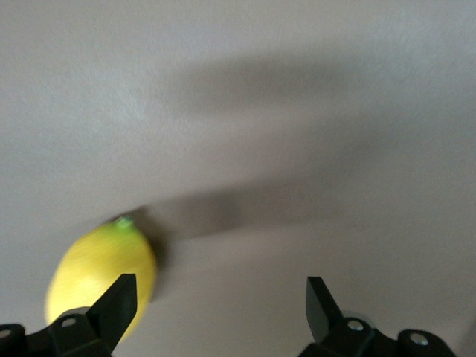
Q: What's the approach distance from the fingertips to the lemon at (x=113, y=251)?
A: 20 millimetres.
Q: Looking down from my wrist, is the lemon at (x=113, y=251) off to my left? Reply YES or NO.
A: YES.
